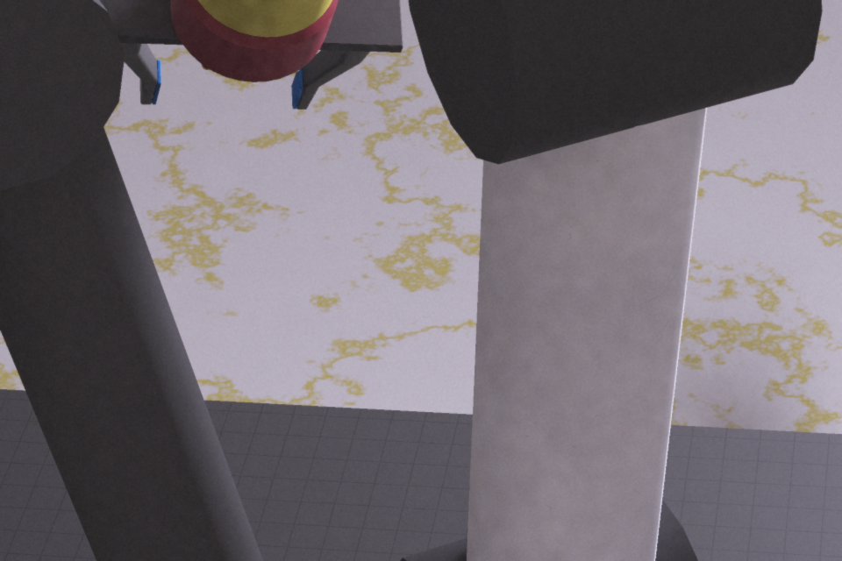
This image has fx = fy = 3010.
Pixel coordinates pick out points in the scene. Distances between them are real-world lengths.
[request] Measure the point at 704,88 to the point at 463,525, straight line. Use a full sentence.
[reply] The segment joining the point at 704,88 and the point at 463,525 has a length of 1.8 feet.
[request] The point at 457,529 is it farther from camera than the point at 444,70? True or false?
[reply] true
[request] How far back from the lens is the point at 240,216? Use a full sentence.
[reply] Looking through the camera, the point at 240,216 is about 10.3 feet away.
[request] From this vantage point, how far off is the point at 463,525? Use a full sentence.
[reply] The distance between the lens and the point at 463,525 is 4.3 feet.
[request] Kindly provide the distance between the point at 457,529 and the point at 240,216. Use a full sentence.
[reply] The vector from the point at 457,529 to the point at 240,216 has a length of 6.1 feet.
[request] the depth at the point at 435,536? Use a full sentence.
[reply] The distance from the camera to the point at 435,536 comes out to 4.3 feet.
